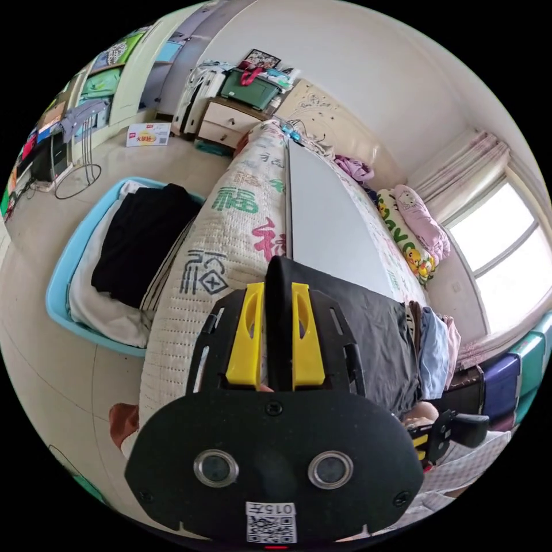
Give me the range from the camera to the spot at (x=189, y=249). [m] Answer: 0.244 meters
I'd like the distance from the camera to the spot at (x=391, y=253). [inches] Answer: 35.1 inches
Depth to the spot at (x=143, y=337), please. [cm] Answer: 32.2 centimeters
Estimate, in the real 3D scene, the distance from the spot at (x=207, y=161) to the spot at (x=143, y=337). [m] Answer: 1.596 meters
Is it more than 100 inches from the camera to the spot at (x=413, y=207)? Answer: No
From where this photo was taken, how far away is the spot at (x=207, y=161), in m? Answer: 1.207 meters
